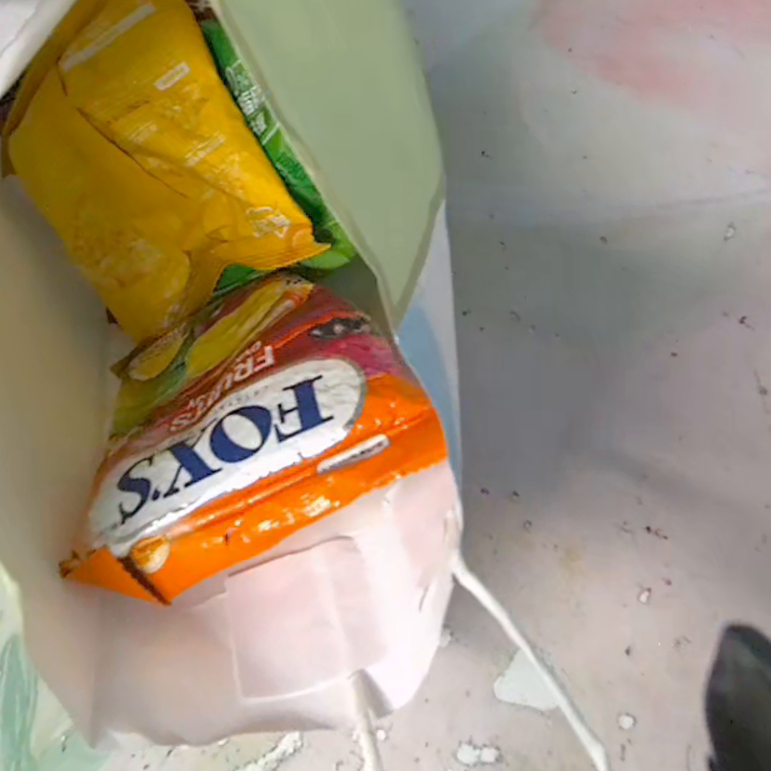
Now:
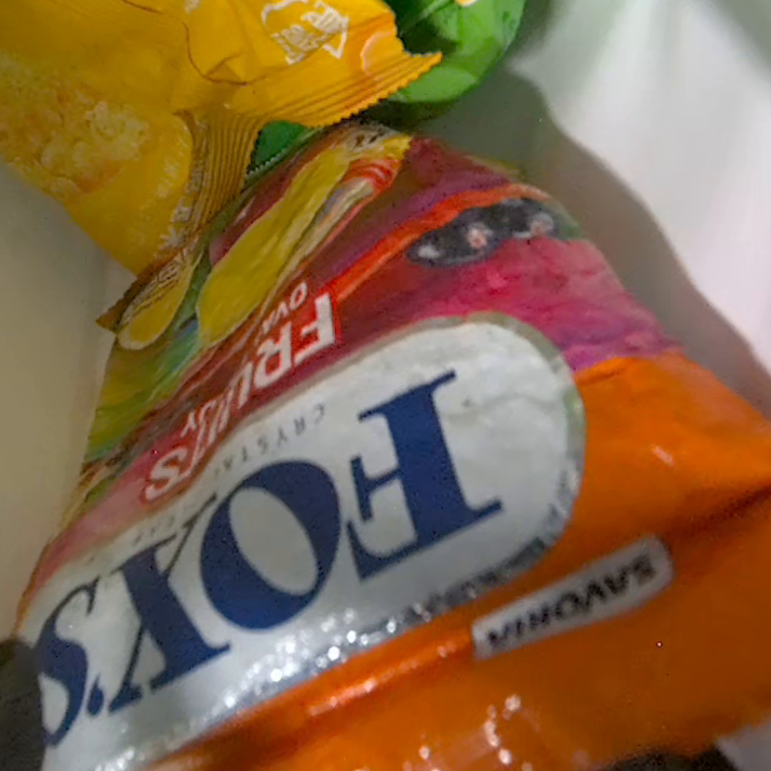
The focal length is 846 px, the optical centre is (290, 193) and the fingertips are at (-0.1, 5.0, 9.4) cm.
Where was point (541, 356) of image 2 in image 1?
[355, 371]
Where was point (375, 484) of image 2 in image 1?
[287, 411]
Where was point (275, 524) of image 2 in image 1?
[243, 426]
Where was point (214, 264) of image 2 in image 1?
[197, 337]
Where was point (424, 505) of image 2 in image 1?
[305, 418]
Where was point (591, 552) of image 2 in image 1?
[362, 438]
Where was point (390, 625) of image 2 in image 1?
[286, 462]
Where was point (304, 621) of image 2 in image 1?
[253, 459]
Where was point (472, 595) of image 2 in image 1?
[318, 451]
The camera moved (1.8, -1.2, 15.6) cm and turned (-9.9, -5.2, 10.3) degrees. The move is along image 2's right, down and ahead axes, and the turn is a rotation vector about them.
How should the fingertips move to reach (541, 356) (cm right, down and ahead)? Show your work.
Same point in image 1: (355, 371)
Lens distortion: small, but non-square pixels can throw off triangulation
Depth ~ 8.6 cm
Right of the camera ~ 2.5 cm
Down from the camera ~ 1.5 cm
From the fingertips = (right, down, depth) - fingertips = (2.5, 1.5, 8.6) - (-0.1, 5.0, 9.4) = (2.6, -3.5, -0.8) cm
Is that point where the fingertips would close? no
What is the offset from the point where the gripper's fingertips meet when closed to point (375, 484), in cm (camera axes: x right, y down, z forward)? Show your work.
Same point in image 1: (287, 411)
Lens distortion: small
With the camera's turn undone = (287, 411) rotated by (9.9, 5.2, -10.3) degrees = (388, 252)
Disparity in y = 252 - 484 = -232 px
Pixels from centre = 252 - 193 = 59 px
Depth = (focal length * move down - pixels from centre * move ahead) / disparity = (846 * (-1.2) - 59 * 15.6) / (-232) = (-1015.2 - 920.4) / (-232) = -1935.6 / (-232) = 8.3 cm
Right of the camera ~ 0.8 cm
Down from the camera ~ 2.7 cm
From the fingertips = (right, down, depth) - fingertips = (0.8, 2.7, 8.3) - (-0.1, 5.0, 9.4) = (0.9, -2.3, -1.1) cm
Is that point where the fingertips would close? no
